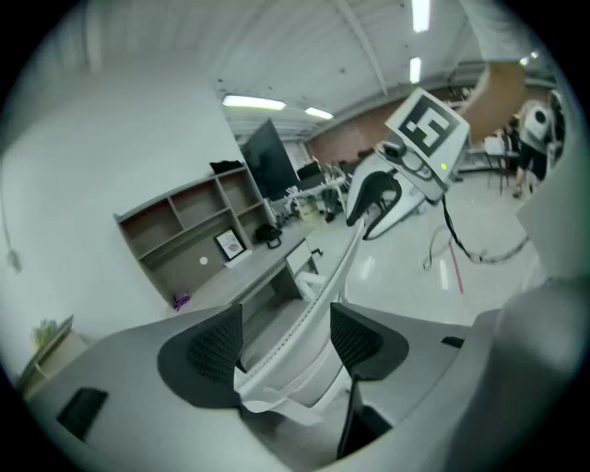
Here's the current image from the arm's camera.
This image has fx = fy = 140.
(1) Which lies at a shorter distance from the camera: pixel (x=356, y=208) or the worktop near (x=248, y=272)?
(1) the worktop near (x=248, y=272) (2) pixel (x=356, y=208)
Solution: 2
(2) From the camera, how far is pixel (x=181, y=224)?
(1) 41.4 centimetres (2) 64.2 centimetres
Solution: 2
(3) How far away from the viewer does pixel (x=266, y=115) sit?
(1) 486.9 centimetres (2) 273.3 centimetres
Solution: 2
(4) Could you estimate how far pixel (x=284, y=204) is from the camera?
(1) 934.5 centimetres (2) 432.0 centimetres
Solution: 2
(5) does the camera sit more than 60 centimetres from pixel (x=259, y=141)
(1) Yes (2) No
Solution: 1
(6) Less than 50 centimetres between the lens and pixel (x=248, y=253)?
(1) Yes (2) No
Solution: 2
